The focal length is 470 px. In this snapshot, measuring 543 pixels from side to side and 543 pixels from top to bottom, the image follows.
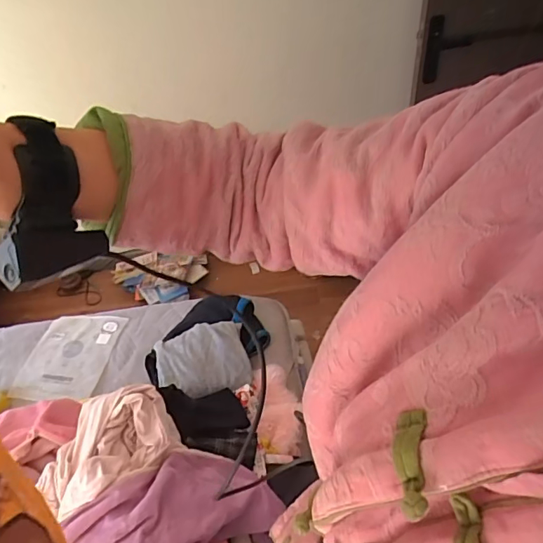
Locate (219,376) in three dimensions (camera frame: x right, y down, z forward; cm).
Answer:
(-11.8, 24.1, 106.7)

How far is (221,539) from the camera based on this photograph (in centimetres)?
74.2

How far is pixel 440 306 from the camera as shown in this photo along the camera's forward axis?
25.7cm

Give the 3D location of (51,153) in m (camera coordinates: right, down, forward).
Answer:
(-0.138, -0.074, 0.293)

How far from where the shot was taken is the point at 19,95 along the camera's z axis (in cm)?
160.5

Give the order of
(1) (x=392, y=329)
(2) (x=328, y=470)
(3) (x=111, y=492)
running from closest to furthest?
(1) (x=392, y=329)
(2) (x=328, y=470)
(3) (x=111, y=492)

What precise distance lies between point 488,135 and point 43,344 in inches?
49.98

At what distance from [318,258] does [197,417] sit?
0.65 metres

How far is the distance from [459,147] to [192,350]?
3.001 ft

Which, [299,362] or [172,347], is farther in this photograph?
[299,362]

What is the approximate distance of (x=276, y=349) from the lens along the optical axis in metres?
1.19

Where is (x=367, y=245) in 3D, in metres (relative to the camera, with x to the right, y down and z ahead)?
(0.070, -0.019, 0.341)

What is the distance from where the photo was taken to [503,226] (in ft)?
0.76

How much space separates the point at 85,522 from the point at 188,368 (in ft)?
1.41

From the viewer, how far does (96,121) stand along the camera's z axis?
1.092ft

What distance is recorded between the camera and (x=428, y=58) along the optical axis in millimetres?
1792

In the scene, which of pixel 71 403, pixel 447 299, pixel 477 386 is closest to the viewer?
pixel 477 386

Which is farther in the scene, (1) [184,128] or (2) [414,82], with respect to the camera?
(2) [414,82]

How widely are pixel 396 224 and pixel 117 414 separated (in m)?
0.62

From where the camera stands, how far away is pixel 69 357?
124.5 cm

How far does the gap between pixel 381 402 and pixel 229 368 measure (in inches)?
33.65

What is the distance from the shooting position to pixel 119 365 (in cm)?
123.0

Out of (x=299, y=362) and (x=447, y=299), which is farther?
(x=299, y=362)
